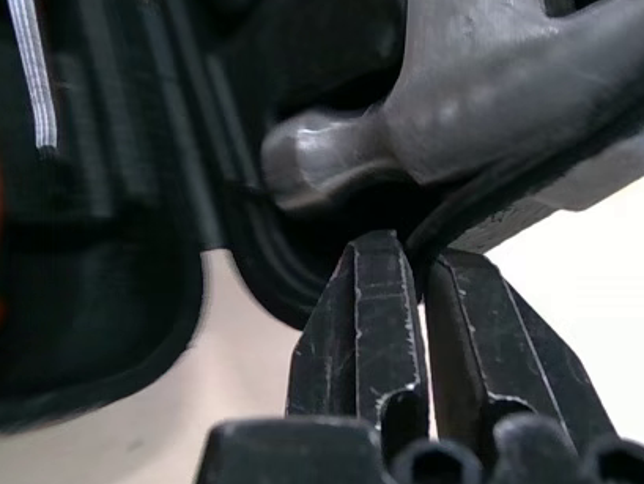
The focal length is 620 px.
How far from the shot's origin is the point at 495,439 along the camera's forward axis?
2.36 inches

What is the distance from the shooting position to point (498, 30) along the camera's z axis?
103 millimetres

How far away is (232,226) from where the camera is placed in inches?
6.25

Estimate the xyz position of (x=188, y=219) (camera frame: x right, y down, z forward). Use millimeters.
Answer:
(-31, -5, 150)

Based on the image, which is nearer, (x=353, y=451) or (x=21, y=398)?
(x=353, y=451)

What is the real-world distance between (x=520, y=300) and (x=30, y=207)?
9.5 cm

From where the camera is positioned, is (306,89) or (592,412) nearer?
(592,412)

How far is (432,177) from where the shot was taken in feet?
0.385

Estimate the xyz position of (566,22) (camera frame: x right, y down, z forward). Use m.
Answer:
(0.039, -0.035, 0.096)

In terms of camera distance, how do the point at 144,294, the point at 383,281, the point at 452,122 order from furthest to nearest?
the point at 144,294 > the point at 452,122 > the point at 383,281

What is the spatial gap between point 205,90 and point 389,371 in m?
0.123

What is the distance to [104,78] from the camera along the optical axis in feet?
0.482

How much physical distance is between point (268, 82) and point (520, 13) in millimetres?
75

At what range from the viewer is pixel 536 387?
0.215 feet

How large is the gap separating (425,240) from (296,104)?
0.057 meters

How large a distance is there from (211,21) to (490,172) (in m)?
0.101

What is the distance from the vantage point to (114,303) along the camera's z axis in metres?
0.135

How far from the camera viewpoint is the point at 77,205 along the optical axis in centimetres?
13.2

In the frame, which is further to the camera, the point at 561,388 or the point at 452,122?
the point at 452,122

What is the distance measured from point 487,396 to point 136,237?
0.326 feet

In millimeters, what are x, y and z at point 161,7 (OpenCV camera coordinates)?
(-43, -64, 174)

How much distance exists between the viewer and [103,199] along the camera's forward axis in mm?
136

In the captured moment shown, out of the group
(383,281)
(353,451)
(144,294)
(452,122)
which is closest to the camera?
(353,451)
